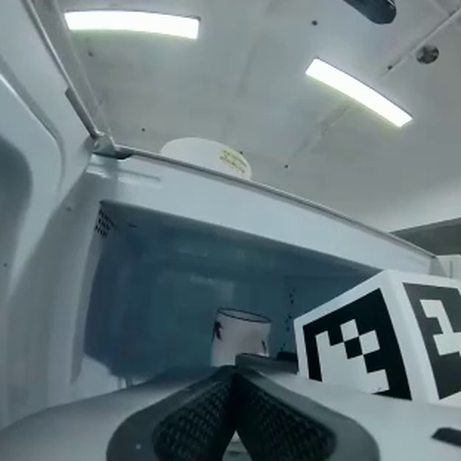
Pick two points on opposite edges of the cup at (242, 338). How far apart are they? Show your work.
Physical span ≈ 7.0 cm
Opposite edges: (214, 336), (268, 341)
Span in pixels = √((268 − 214)² + (341 − 336)²) = 54 px
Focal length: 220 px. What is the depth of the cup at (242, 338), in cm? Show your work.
Depth = focal length × physical span ÷ span in pixels = 220 × 7.0 ÷ 54 = 28.5 cm
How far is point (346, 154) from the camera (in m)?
3.764
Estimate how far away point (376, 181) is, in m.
3.361
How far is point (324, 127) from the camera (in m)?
3.292
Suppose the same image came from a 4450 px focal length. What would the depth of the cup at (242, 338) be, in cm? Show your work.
Depth = focal length × physical span ÷ span in pixels = 4450 × 7.0 ÷ 54 = 576.9 cm
